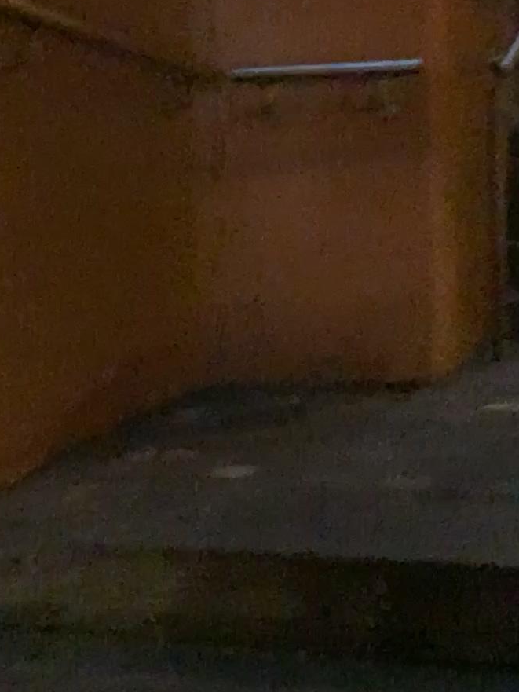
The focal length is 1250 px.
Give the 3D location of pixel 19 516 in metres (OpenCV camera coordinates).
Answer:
(-0.40, 0.28, 2.15)

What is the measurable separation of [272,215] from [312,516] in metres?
1.37

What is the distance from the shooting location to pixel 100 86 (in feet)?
8.85

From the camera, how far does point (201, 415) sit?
9.49ft

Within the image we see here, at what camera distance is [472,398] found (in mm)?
2966

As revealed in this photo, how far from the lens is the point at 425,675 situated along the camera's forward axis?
1870 millimetres

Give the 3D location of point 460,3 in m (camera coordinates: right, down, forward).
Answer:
(0.53, -0.90, 3.21)

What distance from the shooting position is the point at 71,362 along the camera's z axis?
2611 millimetres

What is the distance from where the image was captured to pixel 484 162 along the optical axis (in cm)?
341

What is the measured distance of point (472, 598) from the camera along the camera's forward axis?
6.20ft

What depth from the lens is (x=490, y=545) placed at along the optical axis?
193 centimetres

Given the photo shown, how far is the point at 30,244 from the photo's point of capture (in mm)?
2432

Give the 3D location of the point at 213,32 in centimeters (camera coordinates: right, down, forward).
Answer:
(-12, -83, 326)
